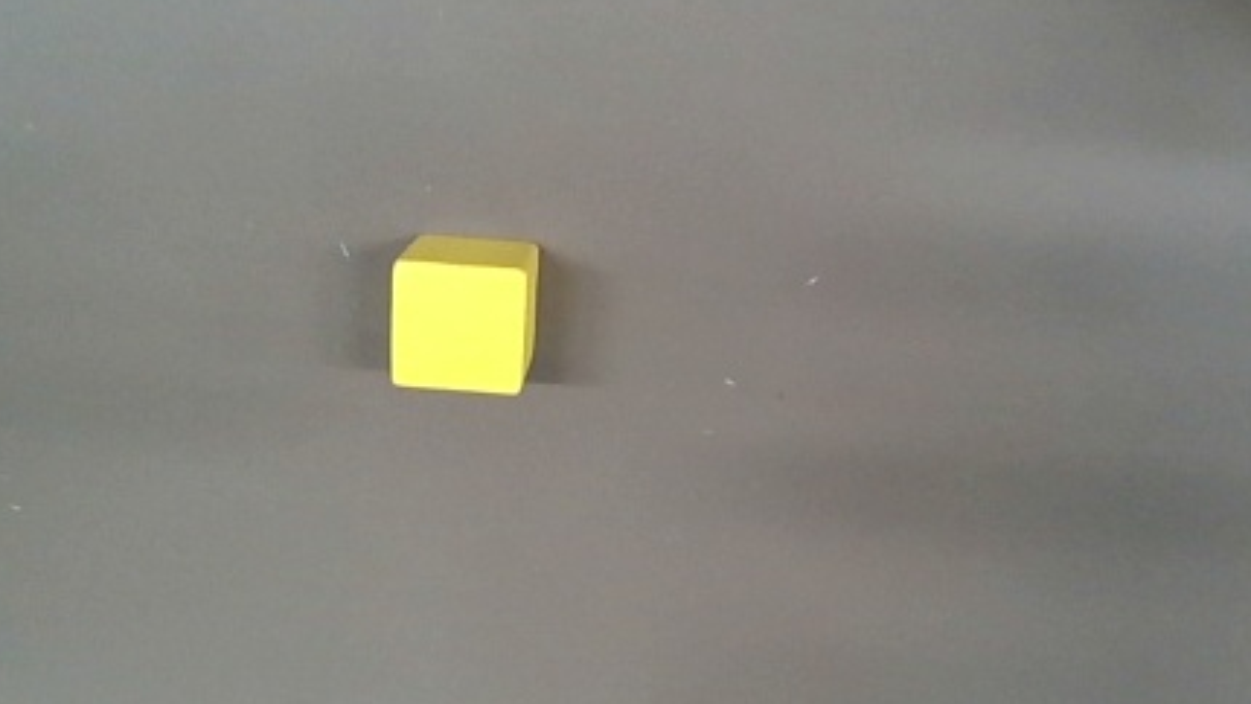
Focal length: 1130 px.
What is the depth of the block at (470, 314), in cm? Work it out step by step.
Physical size ≈ 5.1 cm
Edges: (394, 309), (533, 319)
Apparent size = √((533 − 394)² + (319 − 309)²) = 139 px
Distance from the camera = focal length × physical size ÷ apparent size = 1130 × 5.1 ÷ 139 = 41.5 cm
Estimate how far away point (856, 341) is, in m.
0.47
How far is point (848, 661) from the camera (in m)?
0.53
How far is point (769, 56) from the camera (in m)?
0.43
